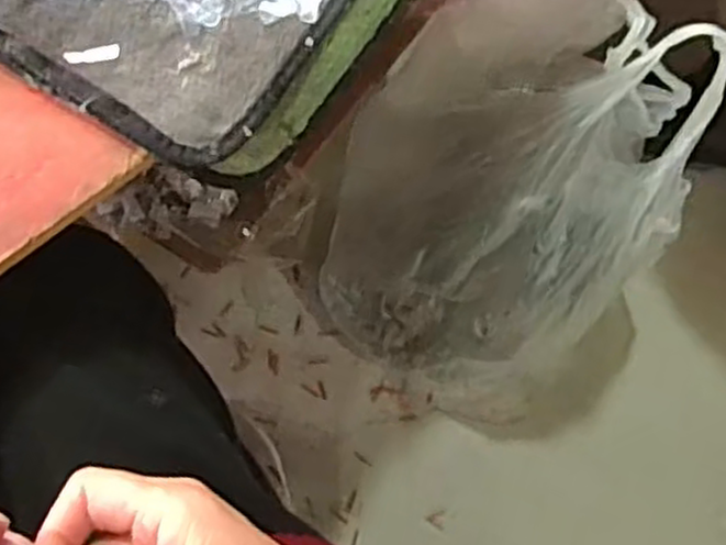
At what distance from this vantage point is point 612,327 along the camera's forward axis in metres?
0.941

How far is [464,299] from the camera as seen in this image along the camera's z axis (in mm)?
792

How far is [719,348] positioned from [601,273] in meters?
0.360

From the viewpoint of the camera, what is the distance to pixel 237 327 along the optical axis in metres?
0.888

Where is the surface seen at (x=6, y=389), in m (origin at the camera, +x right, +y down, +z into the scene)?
(-0.201, 0.066, 0.445)

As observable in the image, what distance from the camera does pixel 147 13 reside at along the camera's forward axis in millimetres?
375

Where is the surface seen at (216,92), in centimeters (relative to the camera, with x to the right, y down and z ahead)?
(-6.8, -8.3, 36.9)

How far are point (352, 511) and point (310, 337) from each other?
0.177 m

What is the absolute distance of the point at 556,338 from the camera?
0.919 m

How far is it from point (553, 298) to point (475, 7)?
0.249 m

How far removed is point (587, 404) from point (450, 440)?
0.148 m

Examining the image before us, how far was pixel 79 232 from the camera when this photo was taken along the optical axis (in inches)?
18.83

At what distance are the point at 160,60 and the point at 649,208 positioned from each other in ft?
1.413

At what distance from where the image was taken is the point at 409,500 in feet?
2.909

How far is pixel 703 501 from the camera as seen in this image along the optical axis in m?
0.929

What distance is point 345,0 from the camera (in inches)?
15.35

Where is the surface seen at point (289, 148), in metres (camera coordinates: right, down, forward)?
(-0.038, -0.062, 0.404)
